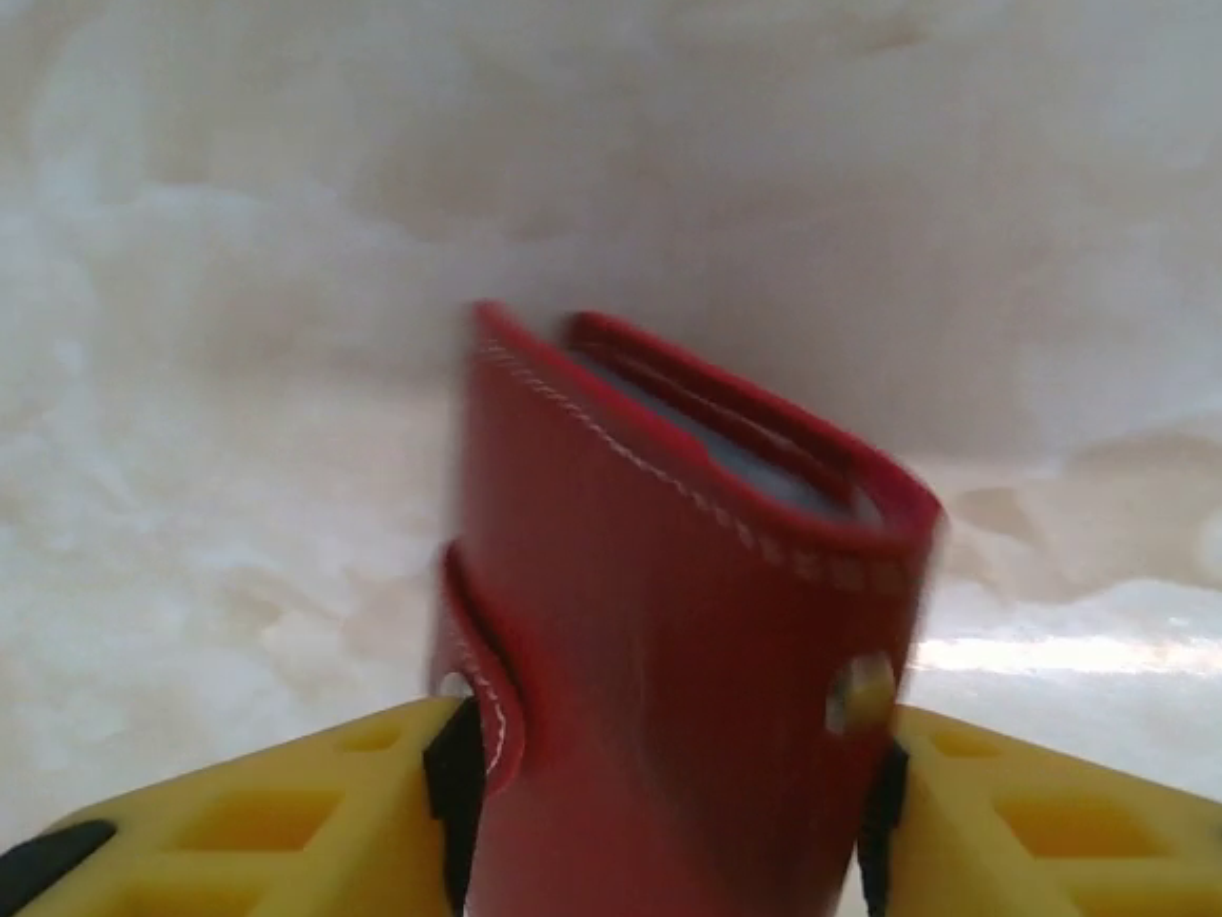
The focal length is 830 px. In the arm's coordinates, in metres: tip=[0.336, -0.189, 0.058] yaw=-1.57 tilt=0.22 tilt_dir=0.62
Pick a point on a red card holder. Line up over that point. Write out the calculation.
Red card holder: at (675, 644)
Where the gripper would land: (667, 741)
Gap right in the image ≈ 0.002 m
Gap up in the image ≈ 0.018 m
Image right, in the arm's axes = (cos(yaw), sin(yaw)) = (cos(-1.57), sin(-1.57)) = (0.001, -1.000)
Image up, in the arm's axes = (-sin(yaw), cos(yaw)) = (1.000, 0.001)
Move = gap right × image right + gap up × image up = 0.002 × (0.001, -1.000) + 0.018 × (1.000, 0.001) = (0.018, -0.002) m
Goal = tip + move = (0.336, -0.189) + (0.018, -0.002) = (0.354, -0.191) m
Distance to move = √(0.018² + (-0.002)²) = 0.018 m
Lined up to begin with (within 0.02 m)? 0.018 < 0.02, so yes
